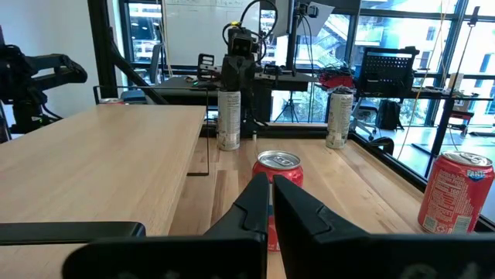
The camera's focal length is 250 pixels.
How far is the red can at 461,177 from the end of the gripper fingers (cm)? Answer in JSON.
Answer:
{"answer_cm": 34.1}
